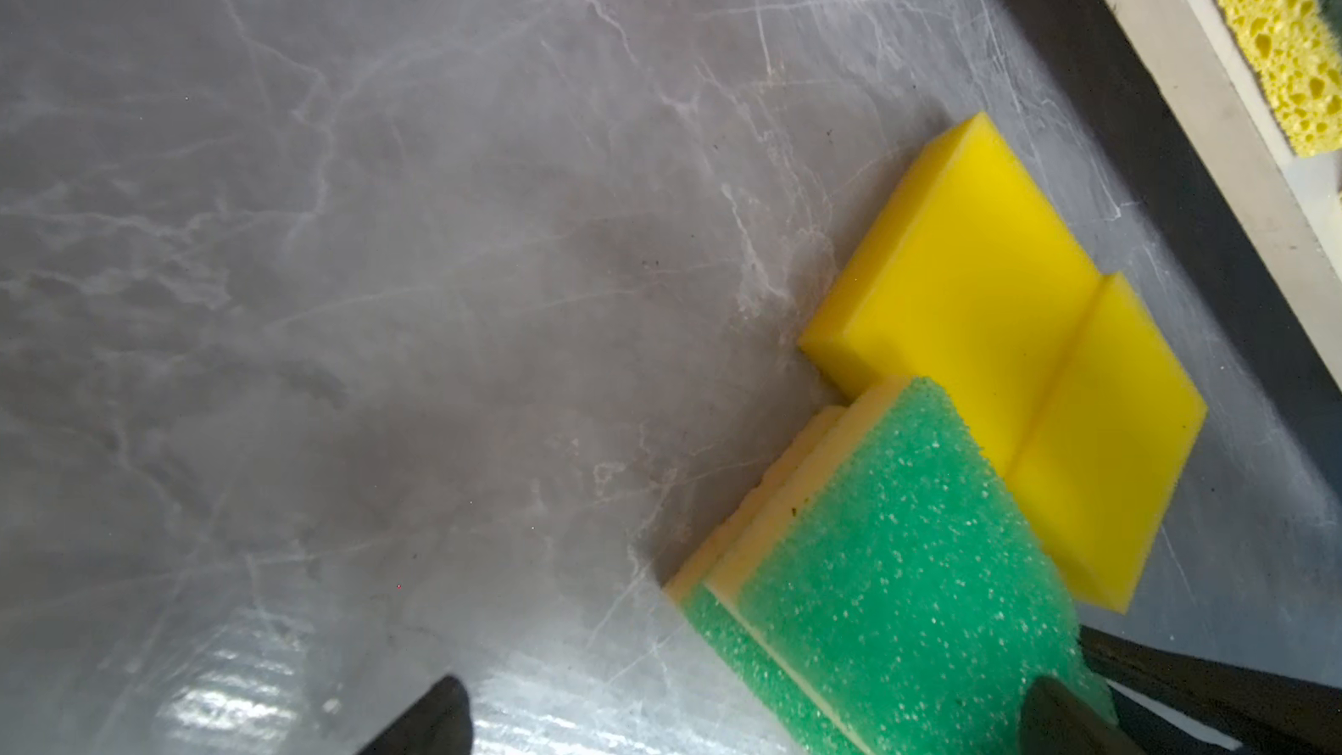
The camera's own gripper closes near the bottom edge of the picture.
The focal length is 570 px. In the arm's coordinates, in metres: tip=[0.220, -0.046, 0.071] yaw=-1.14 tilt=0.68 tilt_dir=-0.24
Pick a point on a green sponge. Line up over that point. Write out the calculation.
Green sponge: pixel (884, 575)
Where the gripper would land: (637, 605)
Offset right in the image ≈ 0.041 m
Offset up in the image ≈ 0.013 m
Image right, in the arm's axes = (cos(yaw), sin(yaw)) = (cos(-1.14), sin(-1.14)) = (0.418, -0.909)
Image up, in the arm's axes = (-sin(yaw), cos(yaw)) = (0.909, 0.418)
Move = offset right × image right + offset up × image up = 0.041 × (0.418, -0.909) + 0.013 × (0.909, 0.418) = (0.029, -0.032) m
Goal = tip + move = (0.220, -0.046) + (0.029, -0.032) = (0.249, -0.078) m
Length of the move = √(0.029² + (-0.032)²) = 0.043 m
Already lined up (within 0.02 m)? 0.043 ≥ 0.02, so no
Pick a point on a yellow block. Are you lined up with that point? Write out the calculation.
Yellow block: pixel (1105, 451)
Where the gripper would land: (637, 605)
Offset right in the image ≈ 0.145 m
Offset up in the image ≈ 0.035 m
Image right, in the arm's axes = (cos(yaw), sin(yaw)) = (cos(-1.14), sin(-1.14)) = (0.418, -0.909)
Image up, in the arm's axes = (-sin(yaw), cos(yaw)) = (0.909, 0.418)
Move = offset right × image right + offset up × image up = 0.145 × (0.418, -0.909) + 0.035 × (0.909, 0.418) = (0.092, -0.117) m
Goal = tip + move = (0.220, -0.046) + (0.092, -0.117) = (0.312, -0.163) m
Length of the move = √(0.092² + (-0.117)²) = 0.149 m
Lined up (within 0.02 m)? 0.149 ≥ 0.02, so no
